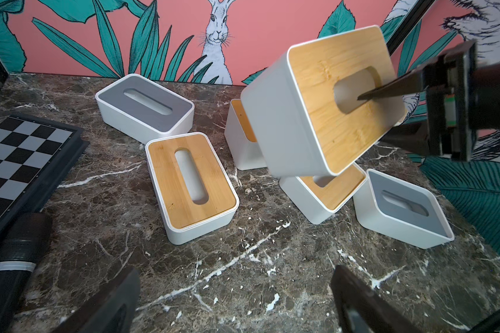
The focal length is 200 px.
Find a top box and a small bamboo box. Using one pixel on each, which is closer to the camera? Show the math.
Top box: pixel (315, 129), depth ≈ 19.2 cm
Small bamboo box: pixel (194, 190), depth ≈ 34.5 cm
Depths: 19.2 < 34.5
Closer: top box
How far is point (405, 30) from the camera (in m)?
0.691
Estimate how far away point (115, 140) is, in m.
0.427
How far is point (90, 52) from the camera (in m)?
0.516
